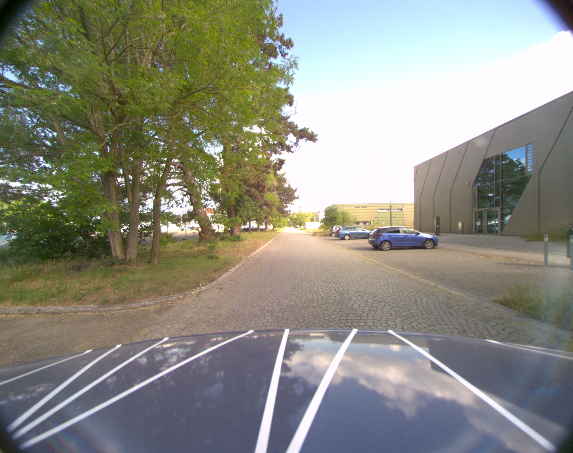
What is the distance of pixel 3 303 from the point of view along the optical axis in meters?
4.01

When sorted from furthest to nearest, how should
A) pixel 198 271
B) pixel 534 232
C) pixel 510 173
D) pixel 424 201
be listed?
pixel 510 173
pixel 424 201
pixel 534 232
pixel 198 271

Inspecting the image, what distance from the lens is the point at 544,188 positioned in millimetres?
15006

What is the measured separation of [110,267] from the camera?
628cm

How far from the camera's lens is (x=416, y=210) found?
98.9 feet

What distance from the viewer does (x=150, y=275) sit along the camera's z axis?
6.26m

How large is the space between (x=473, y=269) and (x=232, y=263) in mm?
9172

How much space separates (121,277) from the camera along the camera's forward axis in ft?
19.7

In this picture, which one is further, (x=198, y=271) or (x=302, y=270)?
(x=302, y=270)

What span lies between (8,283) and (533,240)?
24.7m

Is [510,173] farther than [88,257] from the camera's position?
Yes

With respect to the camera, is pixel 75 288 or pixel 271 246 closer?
pixel 75 288

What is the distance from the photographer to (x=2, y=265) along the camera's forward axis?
6.33m

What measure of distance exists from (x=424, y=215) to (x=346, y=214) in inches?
1617

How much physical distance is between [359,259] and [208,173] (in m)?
8.41

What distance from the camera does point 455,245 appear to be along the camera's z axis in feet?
44.7

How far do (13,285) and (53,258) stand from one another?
2233 millimetres

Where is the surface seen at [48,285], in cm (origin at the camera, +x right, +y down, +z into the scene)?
(-623, 148, 524)

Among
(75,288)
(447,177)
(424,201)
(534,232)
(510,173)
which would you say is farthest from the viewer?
(510,173)

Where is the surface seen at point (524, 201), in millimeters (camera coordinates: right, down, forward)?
(19121, -2178, 16225)

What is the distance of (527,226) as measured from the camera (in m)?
16.1

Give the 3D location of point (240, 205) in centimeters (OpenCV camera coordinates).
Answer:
(-377, -189, 1615)

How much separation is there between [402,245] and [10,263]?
17.0m
